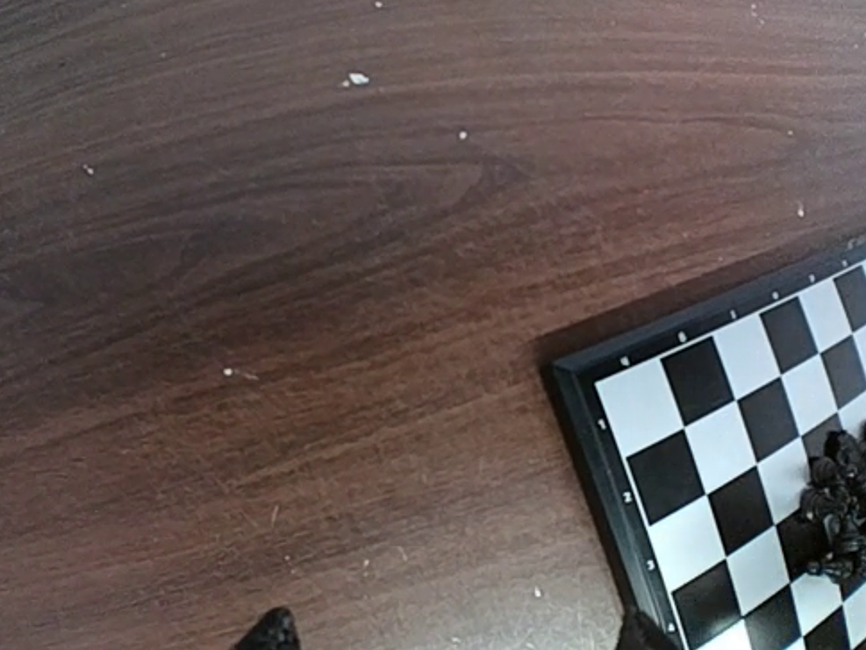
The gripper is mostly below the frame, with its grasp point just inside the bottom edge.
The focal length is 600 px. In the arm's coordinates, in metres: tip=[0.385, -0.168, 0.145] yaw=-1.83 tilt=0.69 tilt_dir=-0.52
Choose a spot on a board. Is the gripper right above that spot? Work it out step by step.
Board: at (696, 412)
Where the gripper would land: (383, 548)
Gap right in the picture ≈ 0.130 m
Gap up in the picture ≈ 0.054 m
Picture right, in the arm's axes = (cos(yaw), sin(yaw)) = (cos(-1.83), sin(-1.83)) = (-0.256, -0.967)
Picture up, in the arm's axes = (-sin(yaw), cos(yaw)) = (0.967, -0.256)
Move = gap right * picture right + gap up * picture up = 0.130 * (-0.256, -0.967) + 0.054 * (0.967, -0.256) = (0.019, -0.140) m
New position = tip + move = (0.385, -0.168) + (0.019, -0.140) = (0.404, -0.308) m
Length of the move = sqrt(0.019^2 + (-0.140)^2) = 0.141 m
Lined up (within 0.02 m)? 0.141 >= 0.02, so no
